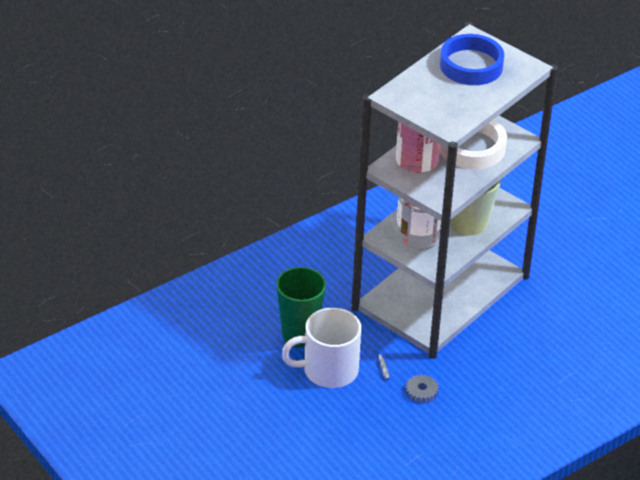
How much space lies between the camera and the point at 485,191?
2983 mm

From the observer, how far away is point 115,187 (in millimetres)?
4434

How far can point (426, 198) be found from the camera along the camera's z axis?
9.675 ft

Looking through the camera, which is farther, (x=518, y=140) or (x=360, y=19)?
(x=360, y=19)

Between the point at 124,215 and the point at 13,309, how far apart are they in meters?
0.356

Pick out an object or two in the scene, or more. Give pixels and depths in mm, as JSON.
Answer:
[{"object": "mug", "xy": [329, 348], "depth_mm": 2999}, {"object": "gear", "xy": [424, 384], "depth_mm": 3052}]

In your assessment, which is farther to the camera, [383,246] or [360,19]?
[360,19]

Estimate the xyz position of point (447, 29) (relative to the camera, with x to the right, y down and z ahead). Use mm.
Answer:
(303, -501, 4894)

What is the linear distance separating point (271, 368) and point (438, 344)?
0.256m

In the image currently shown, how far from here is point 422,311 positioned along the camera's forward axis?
10.375ft

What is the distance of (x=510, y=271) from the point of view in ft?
10.614

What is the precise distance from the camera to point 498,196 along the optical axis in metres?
3.162

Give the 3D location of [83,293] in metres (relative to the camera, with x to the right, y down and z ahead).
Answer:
(-0.481, 0.109, 4.188)

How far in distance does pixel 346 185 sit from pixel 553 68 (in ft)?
5.019

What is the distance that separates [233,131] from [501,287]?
1.493m

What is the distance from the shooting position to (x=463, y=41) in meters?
2.978

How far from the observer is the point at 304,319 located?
120.65 inches
